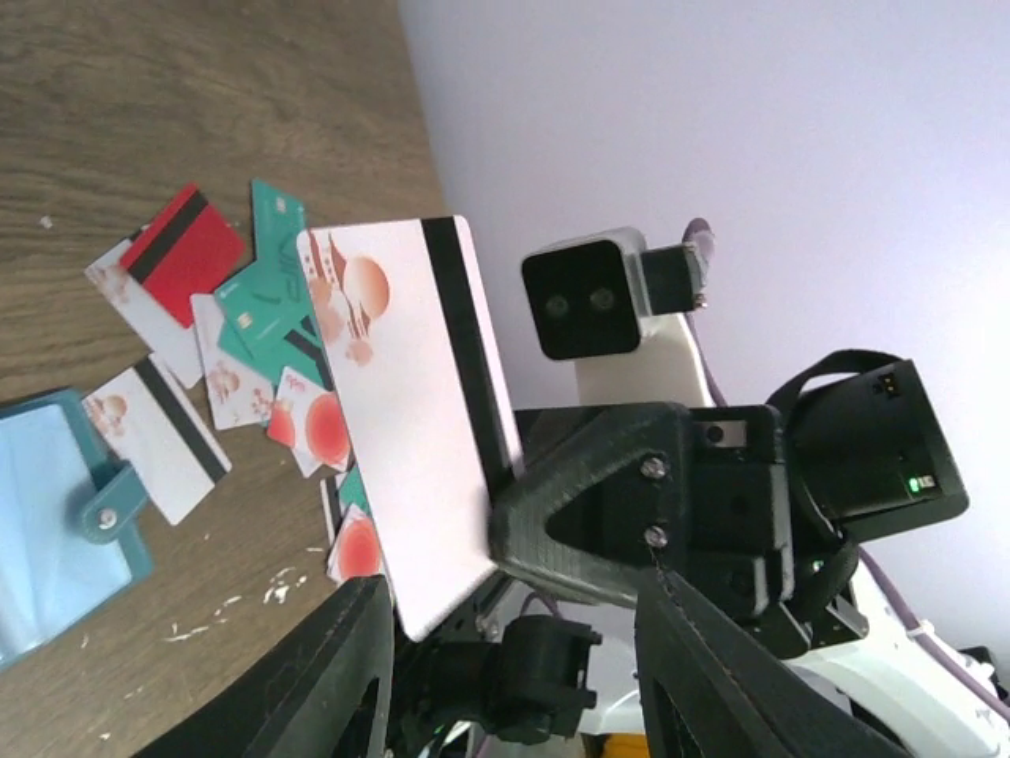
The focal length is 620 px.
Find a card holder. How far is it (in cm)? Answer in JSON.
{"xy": [71, 501], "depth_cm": 28.9}
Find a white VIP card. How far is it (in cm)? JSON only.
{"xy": [395, 288], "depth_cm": 13.2}
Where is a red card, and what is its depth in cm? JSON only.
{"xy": [187, 251], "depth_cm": 38.3}
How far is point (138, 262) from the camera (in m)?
0.351
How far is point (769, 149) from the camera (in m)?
0.646
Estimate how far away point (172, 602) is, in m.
0.339
